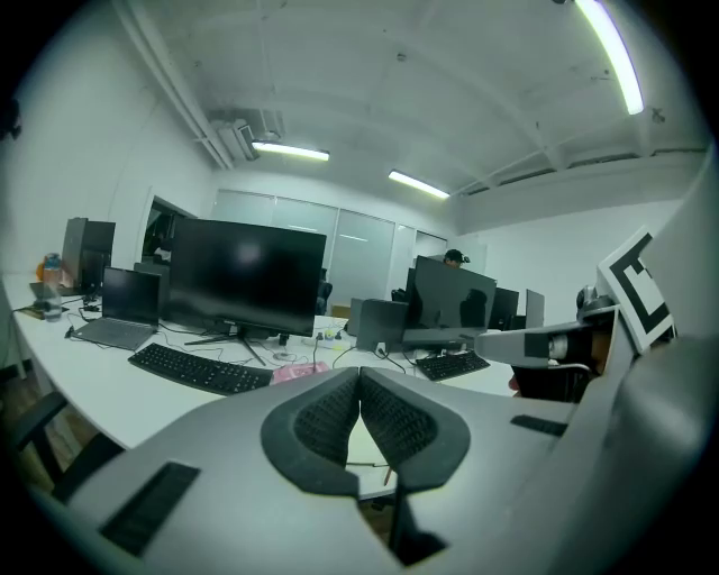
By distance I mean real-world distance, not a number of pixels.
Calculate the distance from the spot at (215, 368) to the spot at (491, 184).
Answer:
about 17.0 ft
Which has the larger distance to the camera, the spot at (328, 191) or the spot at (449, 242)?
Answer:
the spot at (449, 242)
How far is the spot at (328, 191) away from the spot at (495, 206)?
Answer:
about 12.3 ft
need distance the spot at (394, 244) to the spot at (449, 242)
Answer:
about 5.6 ft
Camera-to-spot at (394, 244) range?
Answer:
about 12.0 ft
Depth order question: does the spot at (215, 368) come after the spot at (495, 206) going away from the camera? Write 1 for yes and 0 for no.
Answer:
0
